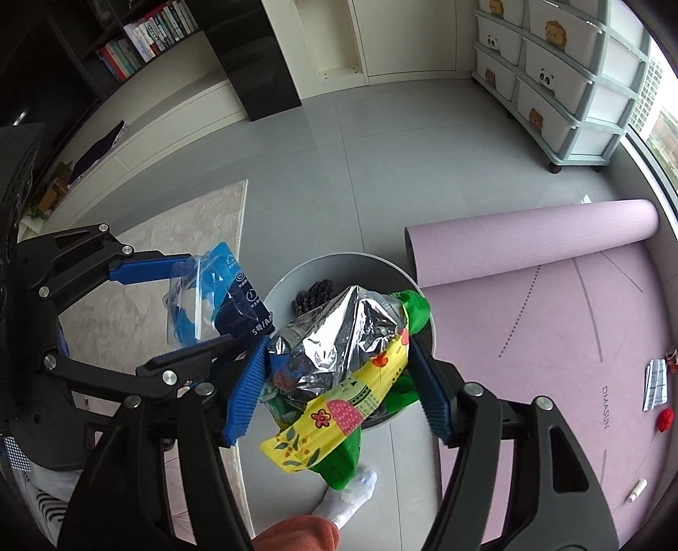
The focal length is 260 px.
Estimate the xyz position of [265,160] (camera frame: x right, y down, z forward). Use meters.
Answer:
(-0.272, -0.418, 0.873)

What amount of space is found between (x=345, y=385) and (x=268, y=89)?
1200mm

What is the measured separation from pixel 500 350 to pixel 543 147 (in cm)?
70.7

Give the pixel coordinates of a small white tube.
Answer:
(637, 491)

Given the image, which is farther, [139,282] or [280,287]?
[280,287]

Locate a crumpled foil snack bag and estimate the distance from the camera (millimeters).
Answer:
(339,360), 106 millimeters

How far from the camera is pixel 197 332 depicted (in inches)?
5.62

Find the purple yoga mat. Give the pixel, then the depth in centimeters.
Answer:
[530,237], 43.5 centimeters

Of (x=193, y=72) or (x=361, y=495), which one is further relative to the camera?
(x=193, y=72)

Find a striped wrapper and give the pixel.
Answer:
(656, 384)

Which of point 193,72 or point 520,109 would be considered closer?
point 520,109

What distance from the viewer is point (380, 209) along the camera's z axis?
68.6cm

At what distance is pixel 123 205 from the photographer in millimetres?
1050

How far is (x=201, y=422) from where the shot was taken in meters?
0.061

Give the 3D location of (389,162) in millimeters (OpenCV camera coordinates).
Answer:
(157, -345, 750)

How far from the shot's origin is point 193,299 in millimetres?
147

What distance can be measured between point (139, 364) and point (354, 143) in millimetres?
1052

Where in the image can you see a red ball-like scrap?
(665, 420)

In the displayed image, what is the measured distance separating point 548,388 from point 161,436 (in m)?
0.677

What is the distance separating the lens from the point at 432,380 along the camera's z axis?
0.085 meters

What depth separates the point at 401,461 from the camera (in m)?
0.434

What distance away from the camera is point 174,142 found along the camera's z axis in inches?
41.59
